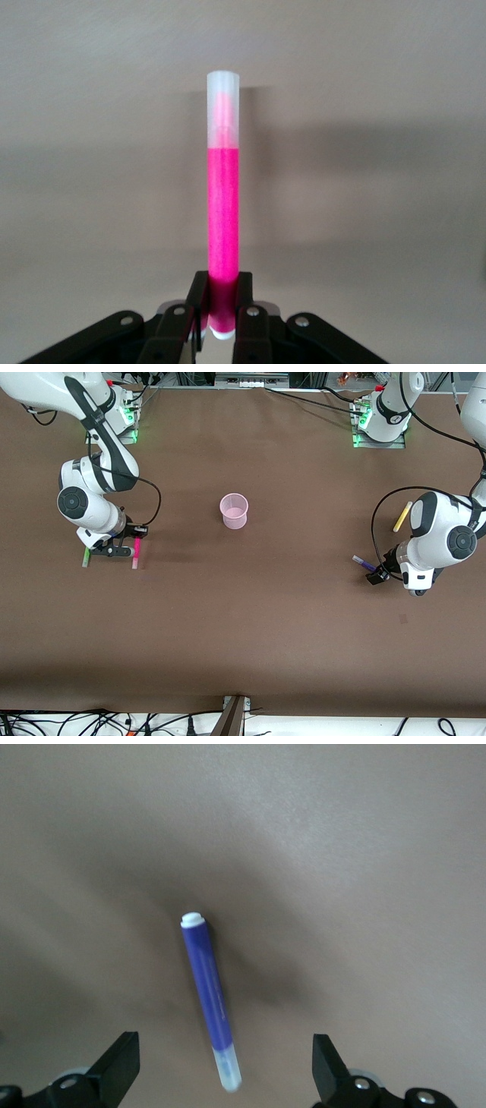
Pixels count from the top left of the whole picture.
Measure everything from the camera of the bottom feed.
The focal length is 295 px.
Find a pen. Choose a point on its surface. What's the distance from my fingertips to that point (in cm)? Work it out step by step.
Where the fingertips would meet: pixel (226, 1040), depth: about 16.4 cm
Pen: pixel (208, 995), depth: about 19.7 cm
Ahead = object depth - fingertip depth = 19.7 - 16.4 = 3.3 cm
Right of the fingertips: about -1.4 cm
Down from the fingertips: about -1.8 cm
Distance = sqrt(ahead^2 + right^2 + down^2) = sqrt(3.3^2 + (-1.4)^2 + (-1.8)^2) = 4.0 cm
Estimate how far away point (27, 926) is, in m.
0.188
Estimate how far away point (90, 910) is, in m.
0.185
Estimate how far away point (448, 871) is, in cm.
17.6
